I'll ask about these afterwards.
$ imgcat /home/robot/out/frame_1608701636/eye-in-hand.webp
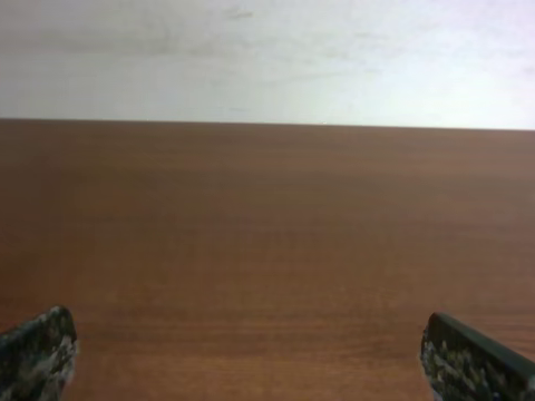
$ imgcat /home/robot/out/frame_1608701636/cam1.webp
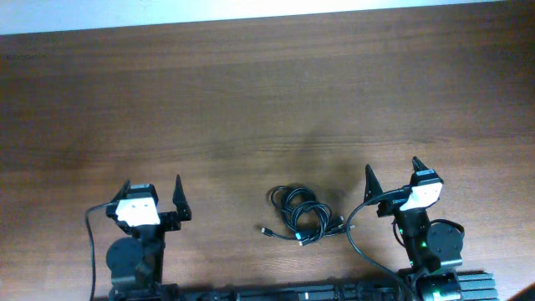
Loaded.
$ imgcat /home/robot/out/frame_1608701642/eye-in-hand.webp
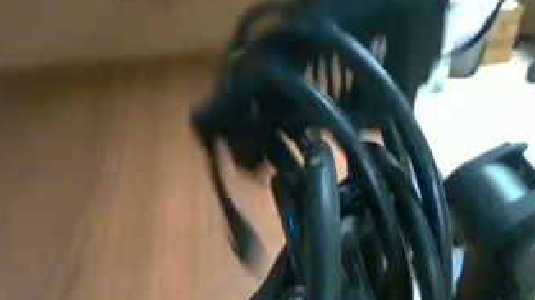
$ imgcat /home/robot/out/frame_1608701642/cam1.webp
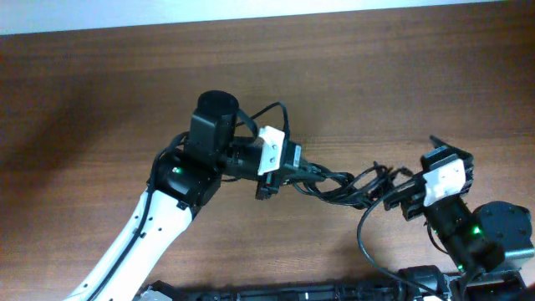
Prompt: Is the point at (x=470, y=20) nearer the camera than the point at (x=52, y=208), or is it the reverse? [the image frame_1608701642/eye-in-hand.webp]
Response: The point at (x=52, y=208).

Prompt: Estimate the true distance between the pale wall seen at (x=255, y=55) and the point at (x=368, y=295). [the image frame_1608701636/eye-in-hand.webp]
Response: 39.8 centimetres.

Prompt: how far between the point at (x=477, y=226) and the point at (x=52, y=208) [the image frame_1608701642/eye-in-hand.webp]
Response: 44.5 centimetres.

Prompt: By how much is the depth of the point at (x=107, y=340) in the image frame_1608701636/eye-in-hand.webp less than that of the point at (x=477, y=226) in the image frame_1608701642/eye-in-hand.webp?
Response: 6.5 centimetres.

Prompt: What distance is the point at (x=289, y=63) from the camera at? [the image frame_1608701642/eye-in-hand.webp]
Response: 15.8 centimetres.

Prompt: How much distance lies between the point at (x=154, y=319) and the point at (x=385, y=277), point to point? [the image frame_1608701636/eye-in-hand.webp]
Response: 21.9 centimetres.

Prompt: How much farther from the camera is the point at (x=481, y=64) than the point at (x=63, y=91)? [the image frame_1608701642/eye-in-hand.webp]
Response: 158.2 centimetres.

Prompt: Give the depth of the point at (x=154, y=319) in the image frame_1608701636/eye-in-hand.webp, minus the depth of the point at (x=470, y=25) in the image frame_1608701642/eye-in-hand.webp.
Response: -186.9 centimetres.

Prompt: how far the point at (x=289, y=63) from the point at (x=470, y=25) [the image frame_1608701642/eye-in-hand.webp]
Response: 225.2 centimetres.

